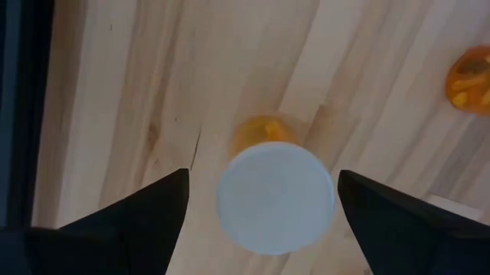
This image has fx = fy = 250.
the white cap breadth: 4.2 cm.
